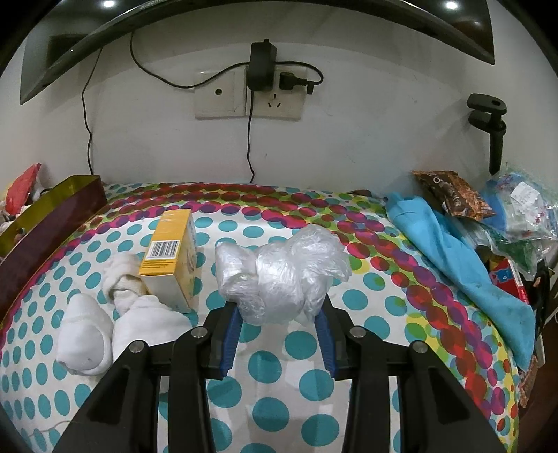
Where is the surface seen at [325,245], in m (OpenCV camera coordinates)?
(0.024, 0.004, 0.108)

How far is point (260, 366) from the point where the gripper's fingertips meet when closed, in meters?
0.057

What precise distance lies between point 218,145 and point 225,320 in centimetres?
31.4

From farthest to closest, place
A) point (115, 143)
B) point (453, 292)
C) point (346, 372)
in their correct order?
point (115, 143) → point (453, 292) → point (346, 372)

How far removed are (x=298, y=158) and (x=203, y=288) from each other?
25.0 cm

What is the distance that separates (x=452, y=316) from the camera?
0.516 ft

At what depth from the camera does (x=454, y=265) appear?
186 mm

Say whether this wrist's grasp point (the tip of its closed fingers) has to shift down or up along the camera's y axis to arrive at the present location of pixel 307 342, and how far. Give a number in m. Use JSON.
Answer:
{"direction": "down", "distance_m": 0.044}

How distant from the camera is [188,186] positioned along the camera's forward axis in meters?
0.347

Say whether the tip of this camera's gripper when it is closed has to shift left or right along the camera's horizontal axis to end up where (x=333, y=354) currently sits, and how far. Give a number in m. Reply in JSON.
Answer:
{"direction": "right", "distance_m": 0.018}

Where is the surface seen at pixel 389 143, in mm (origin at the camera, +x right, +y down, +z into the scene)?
(184, -156, 299)

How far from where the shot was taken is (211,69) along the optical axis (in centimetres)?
24.3

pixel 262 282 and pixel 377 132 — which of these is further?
pixel 377 132

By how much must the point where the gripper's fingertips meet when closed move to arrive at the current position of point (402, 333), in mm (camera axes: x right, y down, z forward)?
(107, 48, 22)

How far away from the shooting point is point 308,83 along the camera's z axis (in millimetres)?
239

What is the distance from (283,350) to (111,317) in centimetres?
15.7

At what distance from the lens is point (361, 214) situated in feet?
0.994

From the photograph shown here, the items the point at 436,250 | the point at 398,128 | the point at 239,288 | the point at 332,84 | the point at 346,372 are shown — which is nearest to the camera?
the point at 346,372

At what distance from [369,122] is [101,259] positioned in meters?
0.425

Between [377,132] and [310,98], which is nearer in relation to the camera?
[310,98]

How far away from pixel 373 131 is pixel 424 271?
0.741ft

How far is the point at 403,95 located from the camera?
0.802 feet

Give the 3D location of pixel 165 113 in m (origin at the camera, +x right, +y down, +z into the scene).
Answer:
(-0.194, -0.212, 0.286)

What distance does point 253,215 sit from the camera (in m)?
0.282

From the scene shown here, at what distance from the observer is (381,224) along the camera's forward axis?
0.284 metres

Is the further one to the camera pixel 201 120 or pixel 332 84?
pixel 201 120

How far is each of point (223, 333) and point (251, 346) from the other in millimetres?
81
